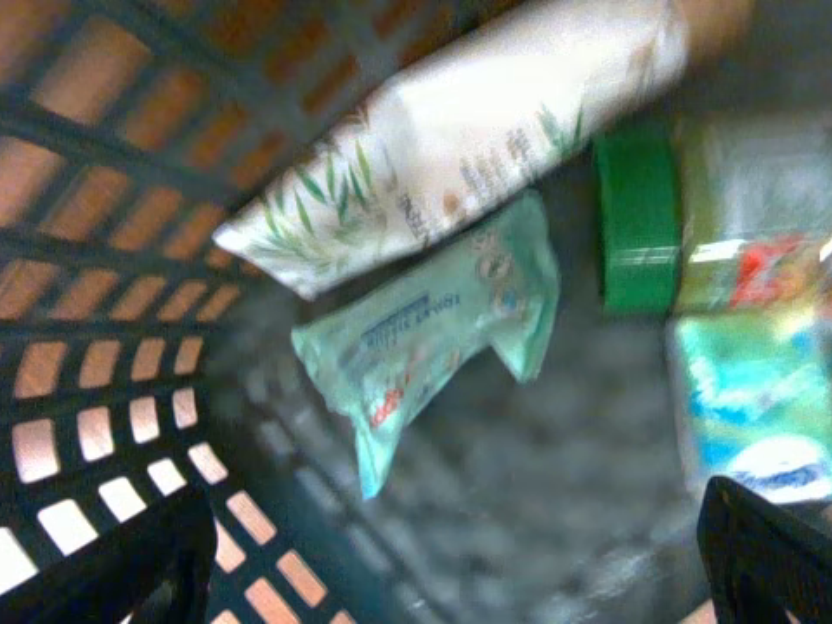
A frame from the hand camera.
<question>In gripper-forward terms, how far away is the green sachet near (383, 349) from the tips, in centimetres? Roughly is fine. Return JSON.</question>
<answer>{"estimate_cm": 12}</answer>
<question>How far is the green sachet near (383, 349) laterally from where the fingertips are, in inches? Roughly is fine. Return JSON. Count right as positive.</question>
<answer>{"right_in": -1}</answer>
